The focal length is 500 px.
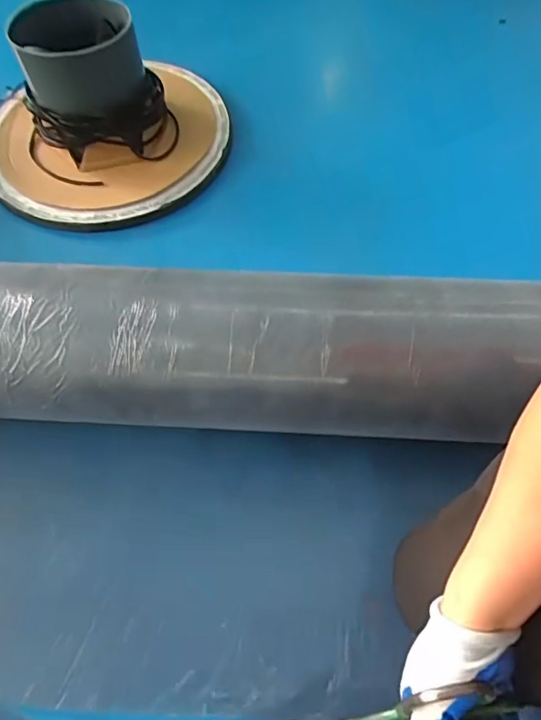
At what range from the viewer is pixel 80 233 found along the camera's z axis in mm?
852

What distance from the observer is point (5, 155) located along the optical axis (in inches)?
36.16

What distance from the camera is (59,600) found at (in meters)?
0.60

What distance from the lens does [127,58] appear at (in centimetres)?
79.3

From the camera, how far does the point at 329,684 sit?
1.830 feet

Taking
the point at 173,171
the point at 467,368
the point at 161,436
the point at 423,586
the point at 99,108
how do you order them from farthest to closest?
1. the point at 173,171
2. the point at 99,108
3. the point at 161,436
4. the point at 467,368
5. the point at 423,586

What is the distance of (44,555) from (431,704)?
0.46 metres

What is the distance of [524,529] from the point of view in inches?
14.13

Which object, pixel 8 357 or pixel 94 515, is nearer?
pixel 8 357

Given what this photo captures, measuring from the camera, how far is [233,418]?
0.62 metres

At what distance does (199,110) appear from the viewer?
0.98 metres

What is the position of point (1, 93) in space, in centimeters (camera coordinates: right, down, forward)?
(-55.4, -55.2, 102.8)

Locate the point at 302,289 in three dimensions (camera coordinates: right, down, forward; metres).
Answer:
(0.040, -0.088, 0.621)

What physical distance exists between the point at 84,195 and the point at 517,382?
0.76 meters

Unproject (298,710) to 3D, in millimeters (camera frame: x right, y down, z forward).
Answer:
(31, 380, 548)

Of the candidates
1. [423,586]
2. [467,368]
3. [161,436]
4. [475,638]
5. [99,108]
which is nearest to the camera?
[475,638]

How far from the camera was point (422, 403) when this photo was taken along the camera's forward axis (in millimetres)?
588

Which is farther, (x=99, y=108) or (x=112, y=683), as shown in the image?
(x=99, y=108)

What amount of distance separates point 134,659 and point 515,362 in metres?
0.55

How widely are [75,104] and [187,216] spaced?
251 millimetres

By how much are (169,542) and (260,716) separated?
21.2cm

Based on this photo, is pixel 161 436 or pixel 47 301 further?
pixel 161 436

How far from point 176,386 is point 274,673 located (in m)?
0.34
